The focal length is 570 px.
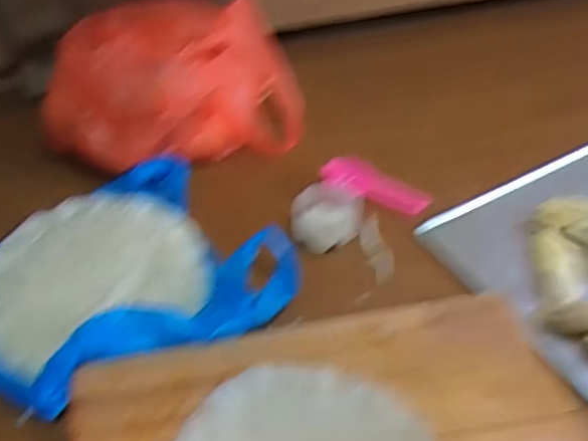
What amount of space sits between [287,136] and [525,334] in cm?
33.6

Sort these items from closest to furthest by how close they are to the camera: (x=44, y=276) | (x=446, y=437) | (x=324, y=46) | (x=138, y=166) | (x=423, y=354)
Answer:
(x=446, y=437) → (x=423, y=354) → (x=44, y=276) → (x=138, y=166) → (x=324, y=46)

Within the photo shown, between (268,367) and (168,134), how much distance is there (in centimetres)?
26.7

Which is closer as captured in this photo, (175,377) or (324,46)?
(175,377)

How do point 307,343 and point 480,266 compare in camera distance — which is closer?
point 307,343

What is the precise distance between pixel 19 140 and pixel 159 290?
1.157 ft

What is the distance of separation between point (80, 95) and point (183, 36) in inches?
4.85

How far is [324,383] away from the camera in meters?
0.43

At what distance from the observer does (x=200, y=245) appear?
0.56 m

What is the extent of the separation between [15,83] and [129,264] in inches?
15.99

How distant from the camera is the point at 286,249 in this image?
1.630 feet

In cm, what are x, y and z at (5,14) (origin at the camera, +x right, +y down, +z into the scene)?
(-37.2, -26.6, 70.2)

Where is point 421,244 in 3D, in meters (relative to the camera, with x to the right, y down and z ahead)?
(0.122, 0.023, 0.569)

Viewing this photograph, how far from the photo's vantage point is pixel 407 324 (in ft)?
1.53

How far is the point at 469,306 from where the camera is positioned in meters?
0.48

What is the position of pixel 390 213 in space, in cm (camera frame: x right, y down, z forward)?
(9.6, -0.7, 58.8)

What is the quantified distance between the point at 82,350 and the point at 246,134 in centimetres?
31.4

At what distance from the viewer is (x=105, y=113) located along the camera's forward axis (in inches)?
22.31

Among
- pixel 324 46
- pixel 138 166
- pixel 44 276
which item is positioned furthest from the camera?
pixel 324 46

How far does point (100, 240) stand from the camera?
1.837ft

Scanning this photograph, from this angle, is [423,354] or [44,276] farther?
[44,276]

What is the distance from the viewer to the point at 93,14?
2.084ft

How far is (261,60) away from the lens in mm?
661
